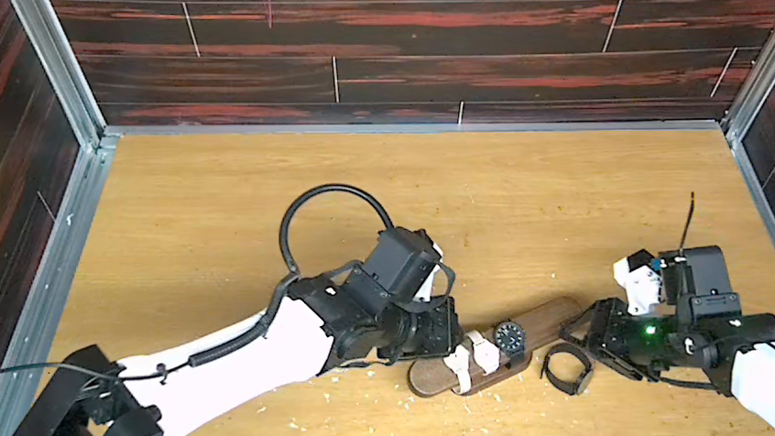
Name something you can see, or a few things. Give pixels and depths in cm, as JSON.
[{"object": "black watch by stand", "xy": [546, 370], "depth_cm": 92.4}]
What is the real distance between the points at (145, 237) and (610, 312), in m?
0.719
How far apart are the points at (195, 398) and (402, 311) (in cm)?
27.4
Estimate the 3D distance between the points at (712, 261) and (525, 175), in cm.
49.8
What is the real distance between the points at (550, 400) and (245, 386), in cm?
52.8
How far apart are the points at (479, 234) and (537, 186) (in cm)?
15.2
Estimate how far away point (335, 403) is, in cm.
90.4
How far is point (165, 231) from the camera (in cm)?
109.4
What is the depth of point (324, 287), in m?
0.632
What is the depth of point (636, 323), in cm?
75.9
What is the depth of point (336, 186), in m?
0.816
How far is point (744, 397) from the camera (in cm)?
59.4
